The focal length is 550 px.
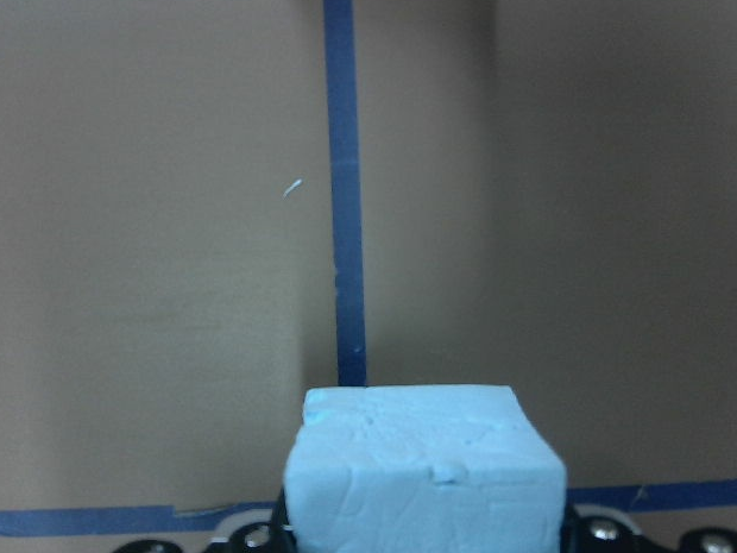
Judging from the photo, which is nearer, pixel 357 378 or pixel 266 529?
pixel 266 529

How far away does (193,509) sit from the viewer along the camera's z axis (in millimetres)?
195

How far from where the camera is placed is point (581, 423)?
0.637 ft

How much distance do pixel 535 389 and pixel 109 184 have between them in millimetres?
163

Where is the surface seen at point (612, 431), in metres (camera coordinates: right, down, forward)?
(0.086, 0.055, 0.194)

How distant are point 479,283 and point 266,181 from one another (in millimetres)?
81

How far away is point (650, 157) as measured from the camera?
18.9 centimetres

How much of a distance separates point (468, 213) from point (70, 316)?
0.142 meters

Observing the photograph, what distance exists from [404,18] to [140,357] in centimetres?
14.6

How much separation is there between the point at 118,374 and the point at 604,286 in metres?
0.172

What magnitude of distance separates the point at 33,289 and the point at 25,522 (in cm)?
8.3

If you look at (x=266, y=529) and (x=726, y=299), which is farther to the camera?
(x=726, y=299)

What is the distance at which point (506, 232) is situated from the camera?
0.190 meters

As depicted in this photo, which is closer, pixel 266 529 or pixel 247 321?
pixel 266 529

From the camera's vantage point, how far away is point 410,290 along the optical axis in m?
0.191

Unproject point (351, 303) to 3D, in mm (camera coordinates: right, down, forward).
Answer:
(-6, 9, 191)

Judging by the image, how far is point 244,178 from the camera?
188 millimetres

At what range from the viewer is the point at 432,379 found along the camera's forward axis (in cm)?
19.3

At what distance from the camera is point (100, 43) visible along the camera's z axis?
0.185m

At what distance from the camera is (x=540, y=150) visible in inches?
7.41

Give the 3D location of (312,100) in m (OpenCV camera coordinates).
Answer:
(-0.019, -0.059, 0.187)
